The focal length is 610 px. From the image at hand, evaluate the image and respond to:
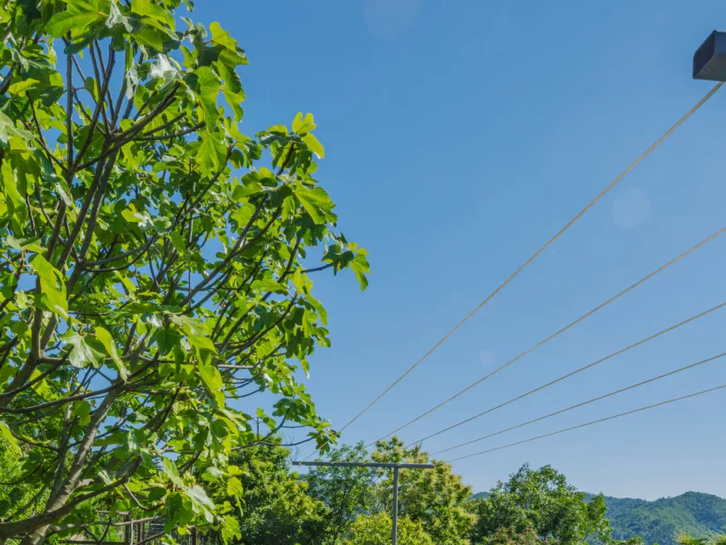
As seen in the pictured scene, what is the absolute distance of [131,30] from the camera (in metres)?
2.56

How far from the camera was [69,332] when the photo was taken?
8.97ft

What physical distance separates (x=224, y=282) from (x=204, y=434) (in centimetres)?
198

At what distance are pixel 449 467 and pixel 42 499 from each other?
2402 cm

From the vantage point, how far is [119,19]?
97.7 inches

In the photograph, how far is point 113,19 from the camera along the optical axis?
8.06 feet

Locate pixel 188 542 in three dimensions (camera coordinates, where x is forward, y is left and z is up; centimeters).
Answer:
(1948, 601, -924)

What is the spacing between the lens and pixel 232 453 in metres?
5.39

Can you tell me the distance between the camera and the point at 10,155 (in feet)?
8.15

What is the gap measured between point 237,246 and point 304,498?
935 inches

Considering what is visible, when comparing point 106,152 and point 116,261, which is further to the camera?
point 116,261

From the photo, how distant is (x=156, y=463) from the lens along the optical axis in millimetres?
3048

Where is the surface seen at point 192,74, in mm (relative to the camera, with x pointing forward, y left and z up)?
(2975, 819, 916)

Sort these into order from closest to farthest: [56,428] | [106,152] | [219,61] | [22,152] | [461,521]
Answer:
[22,152] < [219,61] < [106,152] < [56,428] < [461,521]

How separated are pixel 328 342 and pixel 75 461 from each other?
2471mm

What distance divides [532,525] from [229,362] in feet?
109

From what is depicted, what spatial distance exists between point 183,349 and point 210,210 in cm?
252

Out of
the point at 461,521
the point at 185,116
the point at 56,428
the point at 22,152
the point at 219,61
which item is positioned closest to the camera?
the point at 22,152

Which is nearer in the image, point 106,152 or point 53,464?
point 106,152

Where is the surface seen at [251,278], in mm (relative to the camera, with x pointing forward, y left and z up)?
(5075, 949, -70)

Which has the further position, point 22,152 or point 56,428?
point 56,428

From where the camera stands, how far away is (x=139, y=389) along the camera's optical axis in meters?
3.86

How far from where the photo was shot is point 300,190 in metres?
3.53
